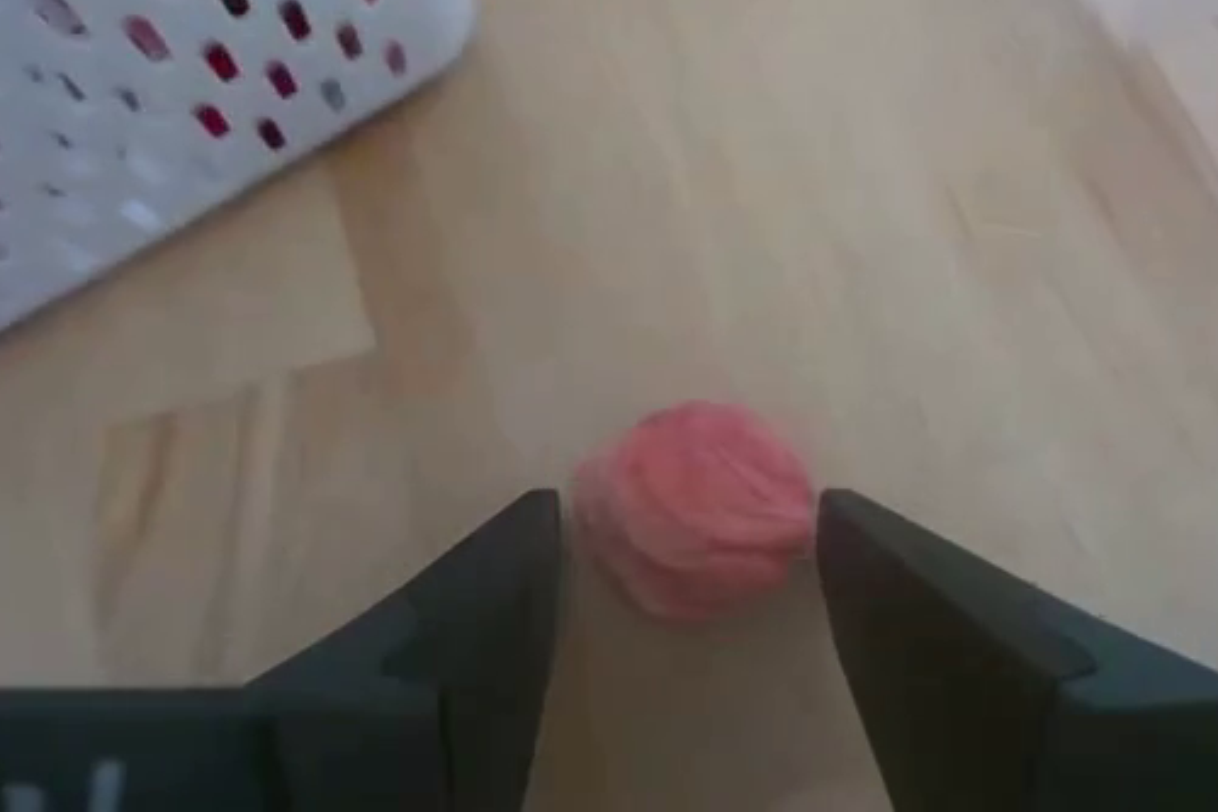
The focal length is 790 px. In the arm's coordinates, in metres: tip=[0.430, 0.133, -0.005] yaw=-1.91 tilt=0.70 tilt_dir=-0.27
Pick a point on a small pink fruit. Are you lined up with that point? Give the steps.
Small pink fruit: at (691, 509)
Going straight down, the gripper lands at: (702, 512)
Gap right in the picture ~ -0.001 m
Gap up in the picture ~ 0.001 m
Picture right, in the arm's axes = (cos(yaw), sin(yaw)) = (cos(-1.91), sin(-1.91)) = (-0.333, -0.943)
Picture up, in the arm's axes = (-sin(yaw), cos(yaw)) = (0.943, -0.333)
Move = gap right * picture right + gap up * picture up = -0.001 * (-0.333, -0.943) + 0.001 * (0.943, -0.333) = (0.001, 0.001) m
Goal = tip + move = (0.430, 0.133) + (0.001, 0.001) = (0.431, 0.134) m
Length of the move = sqrt(0.001**2 + 0.001**2) = 0.001 m
Lined up (within 0.02 m)? 0.001 < 0.02, so yes
